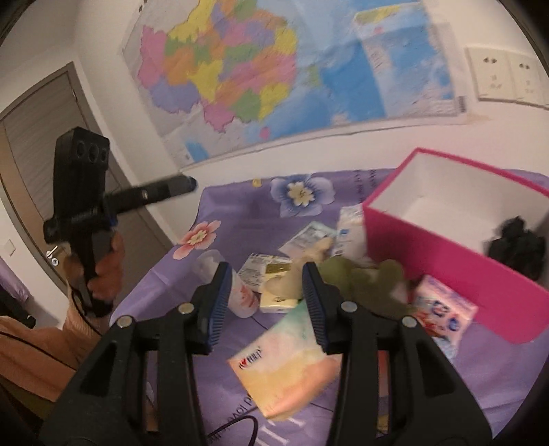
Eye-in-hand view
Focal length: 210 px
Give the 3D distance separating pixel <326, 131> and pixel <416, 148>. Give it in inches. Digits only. 6.9
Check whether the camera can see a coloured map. Yes
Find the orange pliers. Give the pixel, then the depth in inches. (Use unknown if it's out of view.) unknown
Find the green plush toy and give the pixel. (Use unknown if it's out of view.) <364, 281>
